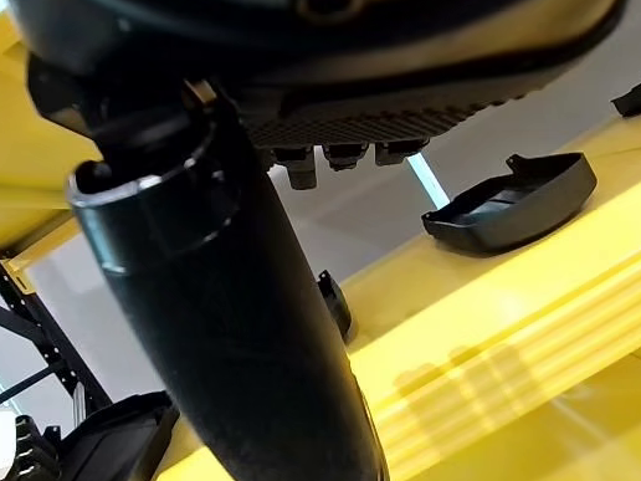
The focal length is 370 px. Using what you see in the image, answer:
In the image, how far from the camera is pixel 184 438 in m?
0.402

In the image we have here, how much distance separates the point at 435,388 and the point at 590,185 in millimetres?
251

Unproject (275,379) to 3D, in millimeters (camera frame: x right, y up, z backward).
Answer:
(-8, -25, -66)

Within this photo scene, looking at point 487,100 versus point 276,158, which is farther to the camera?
point 276,158

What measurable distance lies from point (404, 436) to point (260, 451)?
19.2 centimetres

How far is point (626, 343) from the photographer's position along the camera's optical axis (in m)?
0.231

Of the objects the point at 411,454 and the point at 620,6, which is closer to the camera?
the point at 620,6

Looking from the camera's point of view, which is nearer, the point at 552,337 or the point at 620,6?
the point at 620,6

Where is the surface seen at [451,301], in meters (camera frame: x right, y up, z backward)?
(0.110, -0.051, -0.321)

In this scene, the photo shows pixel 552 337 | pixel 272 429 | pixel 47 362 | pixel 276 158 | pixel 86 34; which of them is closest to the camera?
pixel 86 34

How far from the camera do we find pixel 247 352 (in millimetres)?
62

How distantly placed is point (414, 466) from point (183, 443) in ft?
0.881

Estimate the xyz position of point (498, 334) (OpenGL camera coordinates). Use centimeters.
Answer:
(11.1, -5.9, -24.0)

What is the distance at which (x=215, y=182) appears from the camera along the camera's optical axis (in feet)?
0.176

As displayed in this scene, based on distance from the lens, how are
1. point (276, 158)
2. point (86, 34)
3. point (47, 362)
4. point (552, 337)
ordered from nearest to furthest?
point (86, 34) → point (276, 158) → point (552, 337) → point (47, 362)

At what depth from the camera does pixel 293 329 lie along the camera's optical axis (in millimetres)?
66

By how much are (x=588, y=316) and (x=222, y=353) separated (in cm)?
24.5

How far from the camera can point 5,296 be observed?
26.31 inches

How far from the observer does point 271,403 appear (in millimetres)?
68

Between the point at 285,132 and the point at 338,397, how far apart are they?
0.054 m

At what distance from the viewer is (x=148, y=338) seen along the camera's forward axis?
59 mm

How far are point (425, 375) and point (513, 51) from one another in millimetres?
226

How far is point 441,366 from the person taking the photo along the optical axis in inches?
9.56
